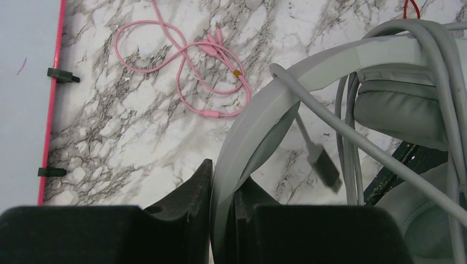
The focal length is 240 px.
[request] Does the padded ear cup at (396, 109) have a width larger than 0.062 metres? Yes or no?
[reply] No
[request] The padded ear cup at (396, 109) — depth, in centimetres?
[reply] Roughly 11.2 centimetres
